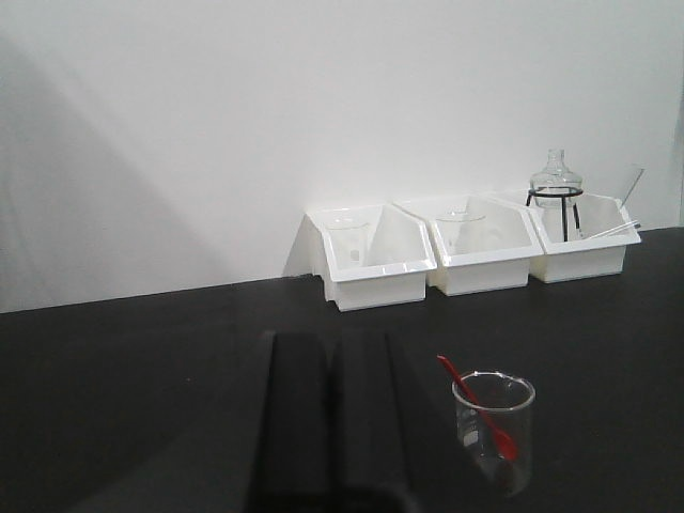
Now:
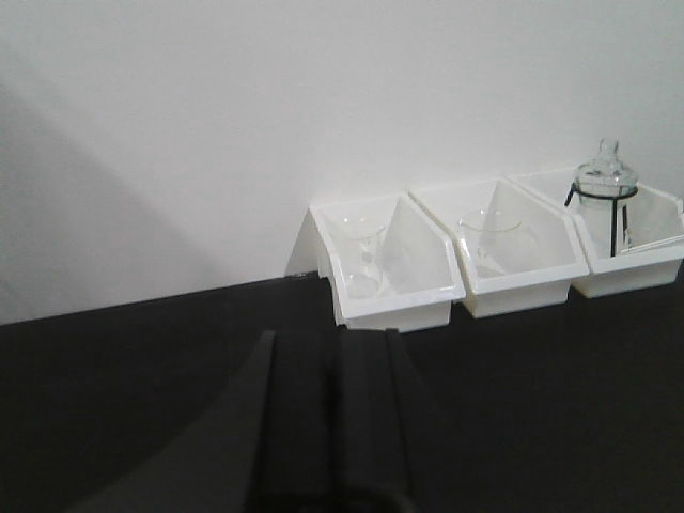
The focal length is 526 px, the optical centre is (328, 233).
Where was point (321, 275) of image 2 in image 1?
[314, 273]
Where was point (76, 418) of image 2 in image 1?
[96, 359]
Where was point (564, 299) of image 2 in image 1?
[525, 283]
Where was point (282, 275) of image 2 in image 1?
[280, 275]
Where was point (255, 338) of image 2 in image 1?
[255, 311]
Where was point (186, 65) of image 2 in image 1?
[208, 86]
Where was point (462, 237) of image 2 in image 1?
[434, 223]
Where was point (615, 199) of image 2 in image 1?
[564, 196]
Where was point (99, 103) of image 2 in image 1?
[135, 113]
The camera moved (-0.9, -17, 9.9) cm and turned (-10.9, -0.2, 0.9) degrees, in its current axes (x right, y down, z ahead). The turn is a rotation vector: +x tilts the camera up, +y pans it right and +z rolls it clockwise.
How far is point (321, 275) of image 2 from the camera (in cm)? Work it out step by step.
Match in image 1: (314, 273)
Lens distortion: small
Corrected for the turn = (314, 273) rotated by (10.9, 0.2, -0.9) degrees = (316, 173)
Disparity in y = 173 − 275 = -102 px
Pixels from centre = 173 − 233 = -60 px
Depth = (focal length × move down − pixels from centre × move ahead) ÷ disparity = (526 × (-17) − (-60) × 9.9) ÷ (-102) = (-8942 − (-594)) ÷ (-102) = -8348 ÷ (-102) = 81.8 cm
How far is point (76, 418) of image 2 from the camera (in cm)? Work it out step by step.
Match in image 1: (96, 359)
Lens distortion: small
Corrected for the turn = (96, 359) rotated by (10.9, 0.2, -0.9) degrees = (106, 260)
Disparity in y = 260 − 418 = -158 px
Pixels from centre = 260 − 233 = 27 px
Depth = (focal length × move down − pixels from centre × move ahead) ÷ disparity = (526 × (-17) − 27 × 9.9) ÷ (-158) = (-8942 − 267.3) ÷ (-158) = -9209.3 ÷ (-158) = 58.3 cm
